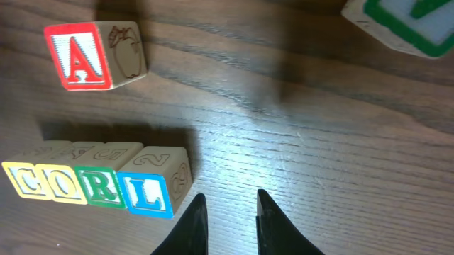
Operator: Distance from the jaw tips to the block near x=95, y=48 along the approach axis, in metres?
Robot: 0.032 m
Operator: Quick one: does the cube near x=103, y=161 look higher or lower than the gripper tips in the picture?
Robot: higher
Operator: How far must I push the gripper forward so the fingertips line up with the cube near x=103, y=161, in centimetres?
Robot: 4.1 cm
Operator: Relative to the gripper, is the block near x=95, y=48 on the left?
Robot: yes
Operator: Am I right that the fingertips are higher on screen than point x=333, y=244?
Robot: yes
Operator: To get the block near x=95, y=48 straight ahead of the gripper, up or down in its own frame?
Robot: up
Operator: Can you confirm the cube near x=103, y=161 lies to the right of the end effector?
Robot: no
